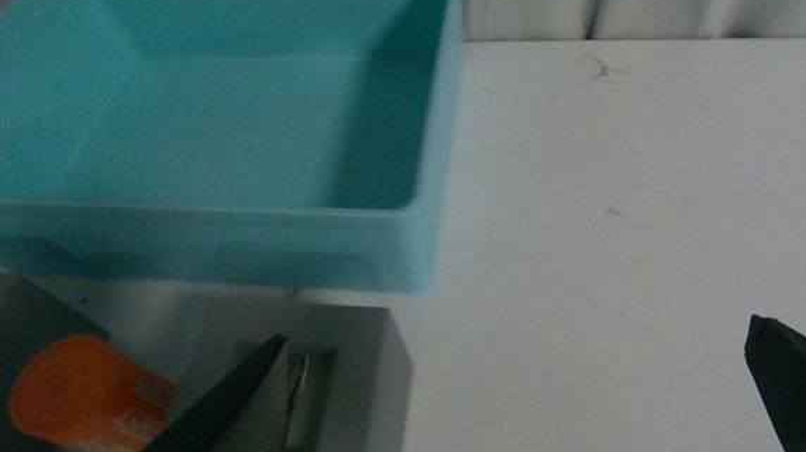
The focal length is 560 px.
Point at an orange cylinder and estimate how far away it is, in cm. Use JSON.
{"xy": [82, 396], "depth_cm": 24.8}
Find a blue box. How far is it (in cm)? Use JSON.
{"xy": [227, 114], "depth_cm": 46.2}
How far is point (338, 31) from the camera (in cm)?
46.3
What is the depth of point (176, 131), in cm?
45.6
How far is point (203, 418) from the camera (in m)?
0.08
